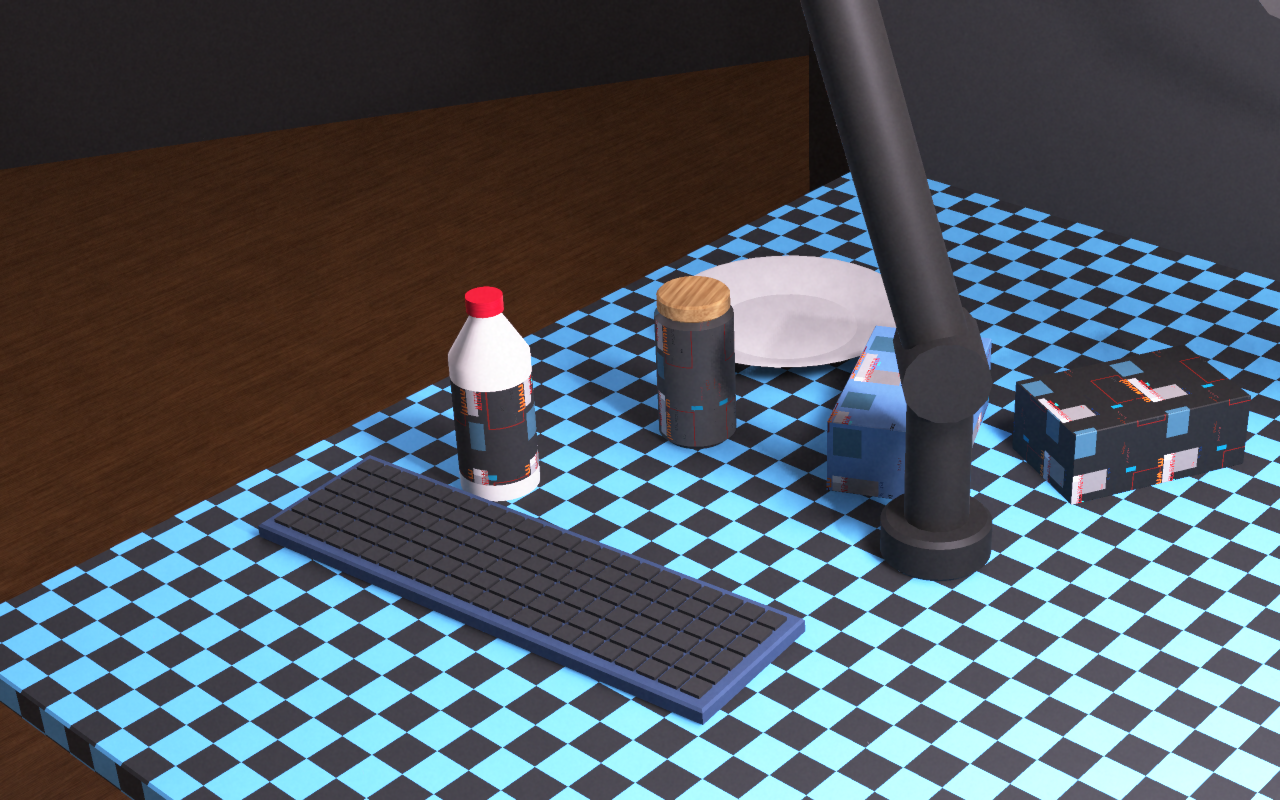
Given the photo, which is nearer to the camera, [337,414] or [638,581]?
[638,581]

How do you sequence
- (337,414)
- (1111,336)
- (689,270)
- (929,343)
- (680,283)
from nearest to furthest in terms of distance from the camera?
(929,343) < (680,283) < (1111,336) < (689,270) < (337,414)

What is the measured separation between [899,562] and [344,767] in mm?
447

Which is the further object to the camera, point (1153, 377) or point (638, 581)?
point (1153, 377)

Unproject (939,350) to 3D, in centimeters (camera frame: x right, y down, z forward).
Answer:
(21.3, -3.5, 143.1)

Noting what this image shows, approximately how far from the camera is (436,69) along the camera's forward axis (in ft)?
16.073

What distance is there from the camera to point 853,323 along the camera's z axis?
1.889 metres

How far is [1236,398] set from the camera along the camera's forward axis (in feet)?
5.297

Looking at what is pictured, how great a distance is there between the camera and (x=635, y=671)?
141.9 centimetres

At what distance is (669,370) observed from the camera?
1.674 meters

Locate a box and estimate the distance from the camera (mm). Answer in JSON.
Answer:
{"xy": [1130, 423], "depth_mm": 1588}

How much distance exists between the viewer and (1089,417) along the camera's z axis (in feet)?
5.243

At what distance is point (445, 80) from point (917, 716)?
3733 mm

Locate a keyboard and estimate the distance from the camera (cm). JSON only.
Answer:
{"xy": [539, 586], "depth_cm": 151.0}

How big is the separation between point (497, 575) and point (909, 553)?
311 mm

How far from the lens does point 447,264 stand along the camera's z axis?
13.644 ft

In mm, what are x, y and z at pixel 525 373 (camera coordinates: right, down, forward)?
(-92, -21, 1612)

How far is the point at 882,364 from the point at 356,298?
2.479 m

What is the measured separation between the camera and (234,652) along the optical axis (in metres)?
1.483
